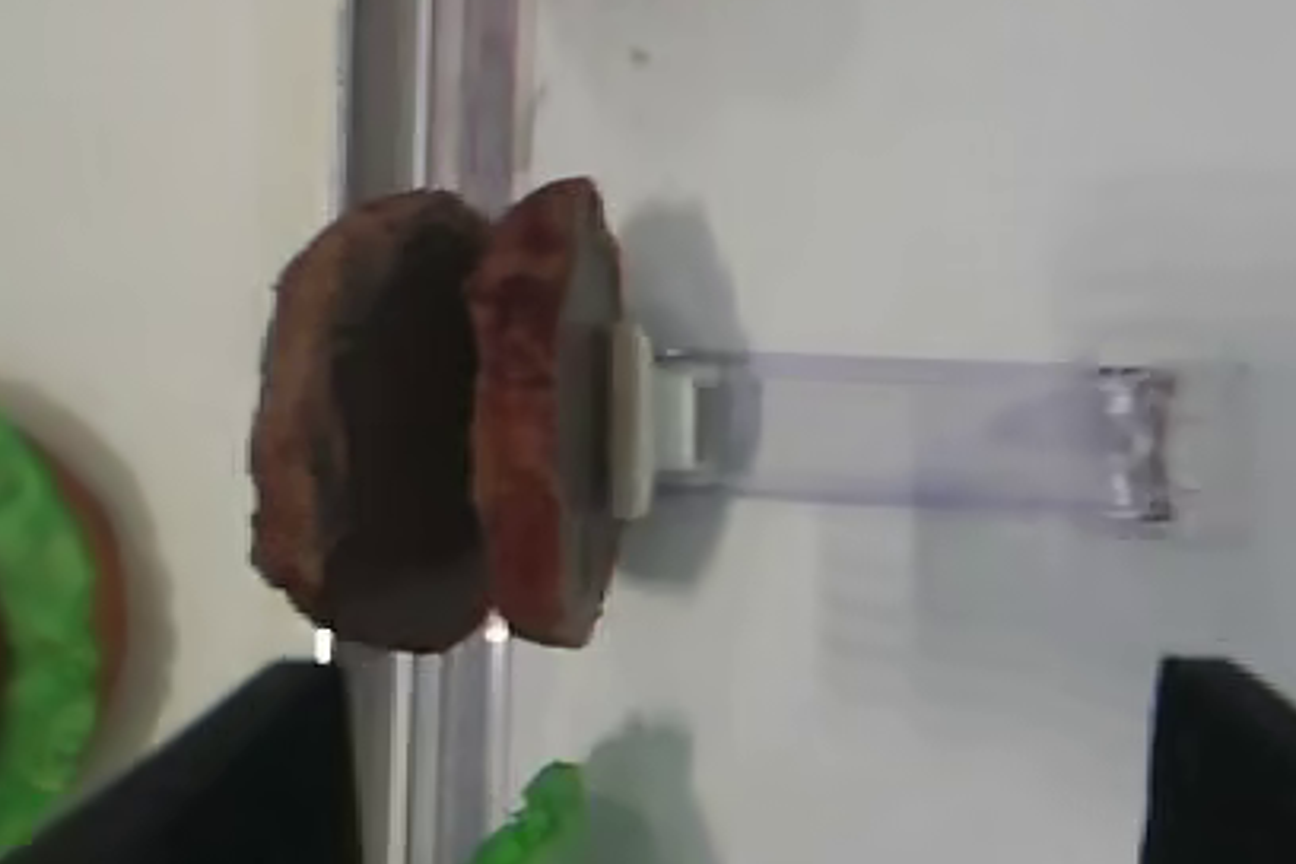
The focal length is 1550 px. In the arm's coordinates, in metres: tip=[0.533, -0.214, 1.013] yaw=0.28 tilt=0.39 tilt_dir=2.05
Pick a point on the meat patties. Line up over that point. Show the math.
Meat patties: pixel (430, 424)
Spot straight below the gripper: (822, 558)
Error right in the picture ≈ -0.074 m
Error up in the picture ≈ 0.030 m
Picture right, in the arm's axes = (cos(yaw), sin(yaw)) = (cos(0.28), sin(0.28)) = (0.961, 0.276)
Picture up, in the arm's axes = (-sin(yaw), cos(yaw)) = (-0.276, 0.961)
Move = error right × picture right + error up × picture up = -0.074 × (0.961, 0.276) + 0.030 × (-0.276, 0.961) = (-0.079, 0.008) m
Target = tip + move = (0.533, -0.214) + (-0.079, 0.008) = (0.454, -0.206) m
Length of the move = √((-0.079)² + 0.008²) = 0.079 m
Lined up already (within 0.02 m)? 0.079 ≥ 0.02, so no
